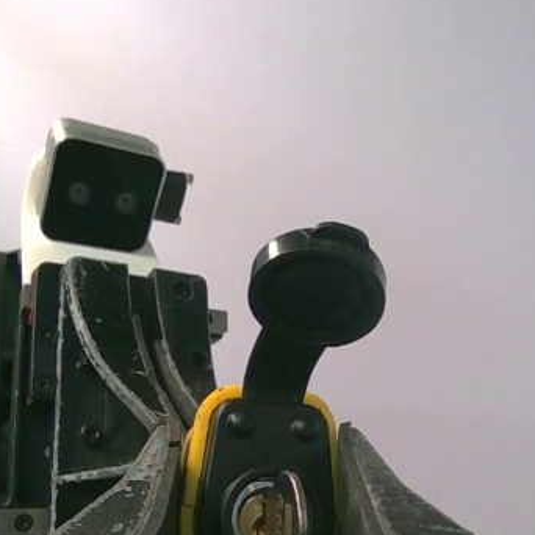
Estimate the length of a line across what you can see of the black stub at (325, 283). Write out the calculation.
True span ≈ 2.2 cm
Edge pixels: (251, 280), (384, 287)
Apparent span = √((384 − 251)² + (287 − 280)²) = 133 px
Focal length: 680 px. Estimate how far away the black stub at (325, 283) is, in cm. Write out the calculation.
Depth = focal length × true span / apparent span = 680 × 2.2 / 133 = 11.2 cm
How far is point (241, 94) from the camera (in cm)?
67.8
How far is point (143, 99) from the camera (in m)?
0.666
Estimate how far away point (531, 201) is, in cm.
73.1
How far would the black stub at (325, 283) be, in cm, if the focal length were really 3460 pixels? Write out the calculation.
Depth = focal length × true span / apparent span = 3460 × 2.2 / 133 = 57.2 cm
